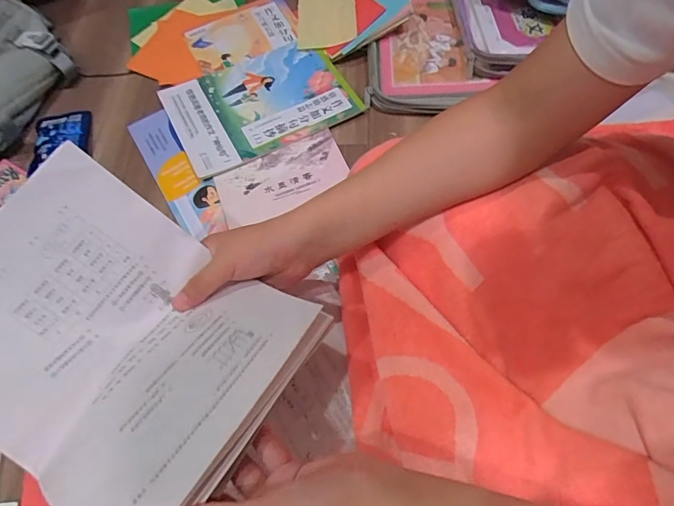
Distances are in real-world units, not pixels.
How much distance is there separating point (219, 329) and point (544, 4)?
0.627 meters

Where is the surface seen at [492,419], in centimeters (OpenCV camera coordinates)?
(13.0, 13.8, 34.0)

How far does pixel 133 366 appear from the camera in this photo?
1.056ft

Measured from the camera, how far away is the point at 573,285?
35.4 centimetres

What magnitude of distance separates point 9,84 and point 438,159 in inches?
26.15

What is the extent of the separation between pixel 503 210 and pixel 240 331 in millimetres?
244

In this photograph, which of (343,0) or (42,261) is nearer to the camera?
(42,261)

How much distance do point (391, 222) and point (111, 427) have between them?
0.255 metres

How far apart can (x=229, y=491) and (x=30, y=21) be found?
0.776m

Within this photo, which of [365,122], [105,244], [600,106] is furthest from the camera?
[365,122]

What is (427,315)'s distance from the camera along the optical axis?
0.380m

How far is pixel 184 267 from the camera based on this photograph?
360 millimetres

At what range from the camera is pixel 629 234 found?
0.340 meters

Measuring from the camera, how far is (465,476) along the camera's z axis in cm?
31.4

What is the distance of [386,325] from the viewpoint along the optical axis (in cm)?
38.9

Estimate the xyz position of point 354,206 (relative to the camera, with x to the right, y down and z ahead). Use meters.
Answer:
(0.015, -0.039, 0.349)

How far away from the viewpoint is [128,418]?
0.292m

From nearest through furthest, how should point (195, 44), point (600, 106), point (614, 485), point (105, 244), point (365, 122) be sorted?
point (614, 485) → point (600, 106) → point (105, 244) → point (365, 122) → point (195, 44)

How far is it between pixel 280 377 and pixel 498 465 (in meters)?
0.180

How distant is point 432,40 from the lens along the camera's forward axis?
635 mm

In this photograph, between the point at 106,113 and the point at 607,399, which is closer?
the point at 607,399

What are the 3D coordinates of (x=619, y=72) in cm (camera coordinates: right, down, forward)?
(18.6, -11.9, 26.5)

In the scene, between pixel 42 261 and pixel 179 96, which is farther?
pixel 179 96
